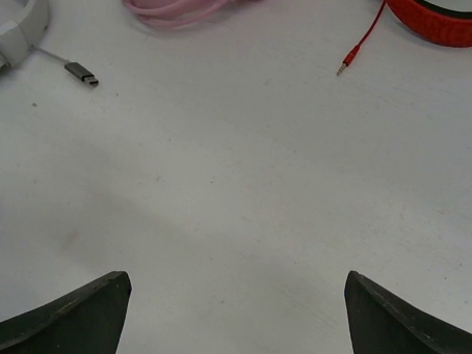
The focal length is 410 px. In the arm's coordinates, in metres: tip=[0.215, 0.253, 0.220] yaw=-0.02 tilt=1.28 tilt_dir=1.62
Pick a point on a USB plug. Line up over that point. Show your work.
USB plug: at (81, 76)
Spot straight below the gripper: (294, 350)
Offset right in the image ≈ -0.230 m
Offset up in the image ≈ 0.300 m
Image right, in the arm's axes = (cos(yaw), sin(yaw)) = (cos(-0.02), sin(-0.02)) = (1.000, -0.020)
Image up, in the arm's axes = (-sin(yaw), cos(yaw)) = (0.020, 1.000)
Move = offset right * image right + offset up * image up = -0.230 * (1.000, -0.020) + 0.300 * (0.020, 1.000) = (-0.224, 0.305) m
Goal = tip + move = (0.215, 0.253) + (-0.224, 0.305) = (-0.009, 0.558) m
Distance to move = sqrt((-0.224)^2 + 0.305^2) = 0.378 m
Already lined up (within 0.02 m)? 0.378 >= 0.02, so no
